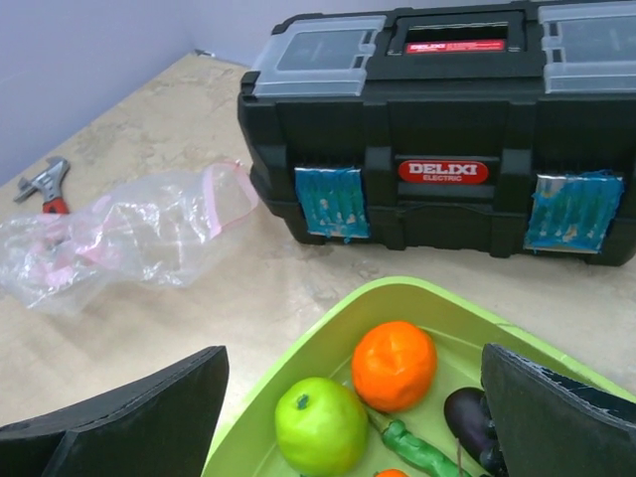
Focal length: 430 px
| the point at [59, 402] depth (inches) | 19.4 |
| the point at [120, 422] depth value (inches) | 3.5 |
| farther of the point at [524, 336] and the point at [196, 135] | point at [196, 135] |
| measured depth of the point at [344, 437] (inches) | 13.2 |
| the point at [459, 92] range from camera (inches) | 13.4 |
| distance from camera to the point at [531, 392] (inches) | 4.0 |
